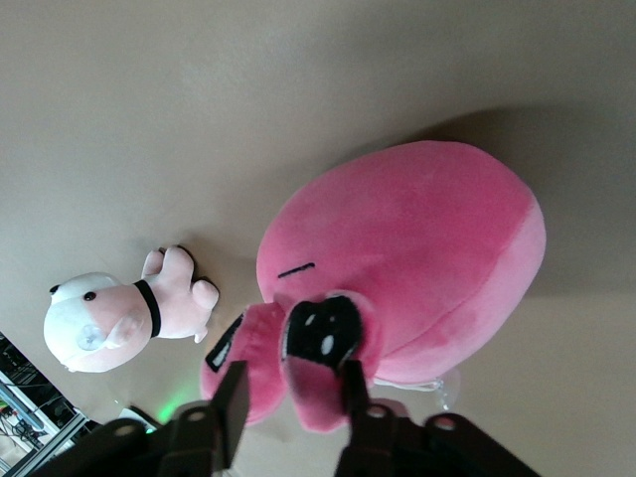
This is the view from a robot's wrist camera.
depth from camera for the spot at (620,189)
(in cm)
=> 23.2
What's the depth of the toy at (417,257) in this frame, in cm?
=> 17.4
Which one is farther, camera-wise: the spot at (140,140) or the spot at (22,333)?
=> spot at (22,333)
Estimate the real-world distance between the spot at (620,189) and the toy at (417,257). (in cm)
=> 15.6
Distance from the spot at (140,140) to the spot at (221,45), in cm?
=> 16.9
